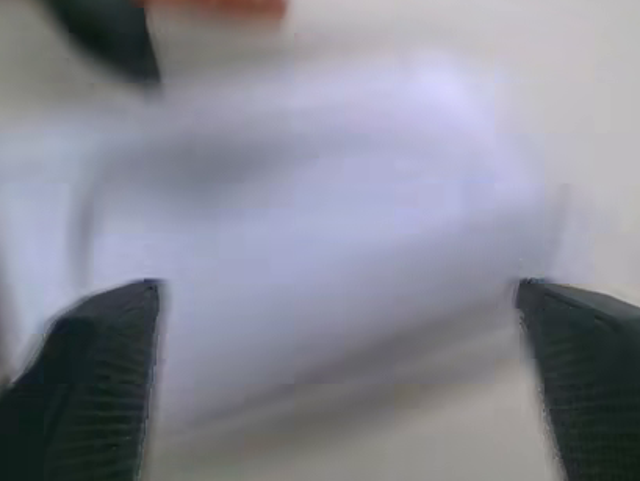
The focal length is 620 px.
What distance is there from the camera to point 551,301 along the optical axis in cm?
9.2

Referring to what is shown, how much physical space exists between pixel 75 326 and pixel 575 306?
6.5 centimetres

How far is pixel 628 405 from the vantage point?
0.237 feet

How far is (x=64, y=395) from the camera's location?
0.202 ft

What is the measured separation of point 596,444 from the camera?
7.8 centimetres

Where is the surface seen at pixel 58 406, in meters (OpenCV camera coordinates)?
(-0.026, 0.017, 0.060)

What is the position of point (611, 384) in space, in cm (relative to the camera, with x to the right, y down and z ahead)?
(3.5, 1.7, 7.5)

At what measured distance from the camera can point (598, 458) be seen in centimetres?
7.8

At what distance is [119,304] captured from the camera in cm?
8.4

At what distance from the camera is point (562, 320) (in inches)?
3.49

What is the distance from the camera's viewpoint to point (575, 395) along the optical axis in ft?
0.276

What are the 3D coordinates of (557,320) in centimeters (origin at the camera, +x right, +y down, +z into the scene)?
(3.4, 1.2, 9.0)

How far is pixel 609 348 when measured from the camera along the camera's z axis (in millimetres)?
76
